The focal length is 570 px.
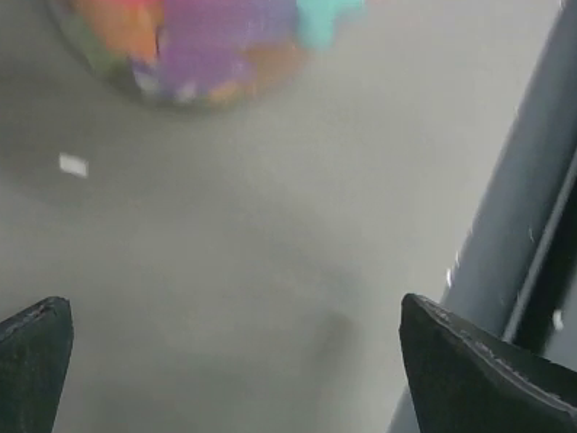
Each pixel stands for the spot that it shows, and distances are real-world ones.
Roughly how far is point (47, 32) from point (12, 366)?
9.1 cm

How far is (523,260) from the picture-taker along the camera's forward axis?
19.8 cm

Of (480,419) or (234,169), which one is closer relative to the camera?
(480,419)

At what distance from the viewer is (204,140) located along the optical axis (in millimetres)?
160

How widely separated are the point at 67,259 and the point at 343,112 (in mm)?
91

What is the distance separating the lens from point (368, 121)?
0.580ft

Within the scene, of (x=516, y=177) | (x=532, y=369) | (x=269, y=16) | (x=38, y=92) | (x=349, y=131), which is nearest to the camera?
(x=532, y=369)

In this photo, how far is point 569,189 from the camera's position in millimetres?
205

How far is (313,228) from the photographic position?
6.68 inches

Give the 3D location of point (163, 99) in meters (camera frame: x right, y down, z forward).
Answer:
(-0.034, -0.032, 0.154)

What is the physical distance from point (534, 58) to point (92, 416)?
0.177m

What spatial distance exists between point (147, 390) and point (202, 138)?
72 mm

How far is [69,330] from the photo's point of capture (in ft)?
0.461

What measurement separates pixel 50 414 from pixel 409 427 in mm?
108

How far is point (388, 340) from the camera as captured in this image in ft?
0.577

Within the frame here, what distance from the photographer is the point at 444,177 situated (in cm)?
18.5

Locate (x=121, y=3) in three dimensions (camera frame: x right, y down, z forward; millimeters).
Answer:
(-34, -44, 115)

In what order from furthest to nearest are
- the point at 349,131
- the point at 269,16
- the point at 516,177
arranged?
the point at 516,177 > the point at 349,131 > the point at 269,16

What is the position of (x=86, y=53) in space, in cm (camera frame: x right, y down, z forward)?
(-5.3, -4.3, 14.4)

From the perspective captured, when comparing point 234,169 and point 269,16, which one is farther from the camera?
point 234,169

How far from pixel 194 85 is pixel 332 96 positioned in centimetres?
4.7

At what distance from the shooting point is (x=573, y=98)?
0.208 m

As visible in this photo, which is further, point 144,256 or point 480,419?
point 144,256
